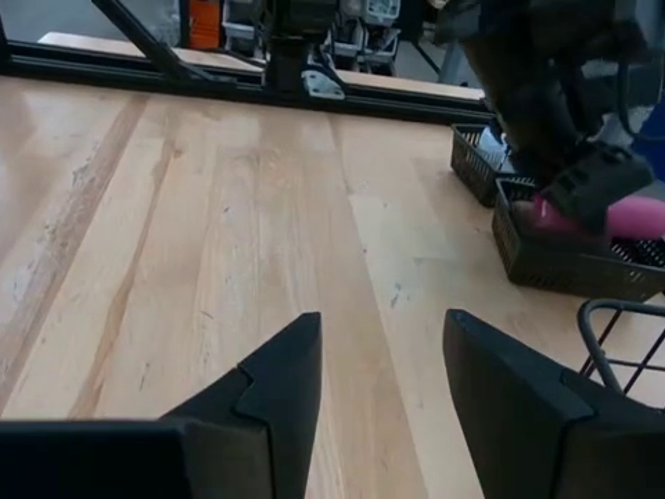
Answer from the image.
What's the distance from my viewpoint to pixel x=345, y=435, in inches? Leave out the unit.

10.7

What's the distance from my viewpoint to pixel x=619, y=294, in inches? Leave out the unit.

15.8

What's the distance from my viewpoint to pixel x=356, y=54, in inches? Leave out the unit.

84.2

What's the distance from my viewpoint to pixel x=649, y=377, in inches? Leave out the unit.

13.8

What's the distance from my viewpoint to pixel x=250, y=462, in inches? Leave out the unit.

2.0

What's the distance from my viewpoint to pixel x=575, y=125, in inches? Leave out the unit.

13.4

